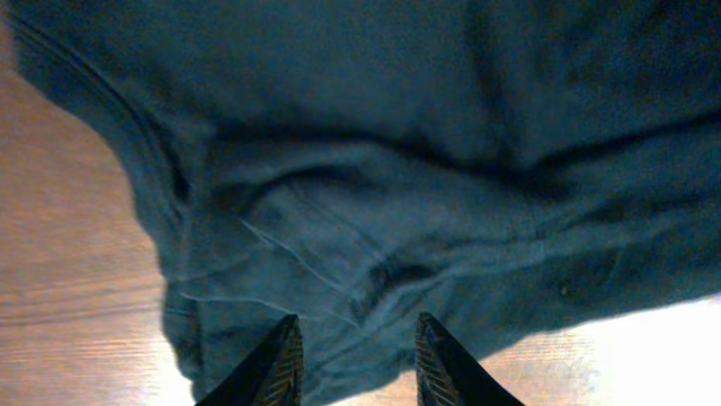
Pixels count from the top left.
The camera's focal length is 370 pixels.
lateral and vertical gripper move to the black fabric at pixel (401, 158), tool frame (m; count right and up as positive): [0.017, 0.024]
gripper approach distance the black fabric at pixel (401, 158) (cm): 6.9
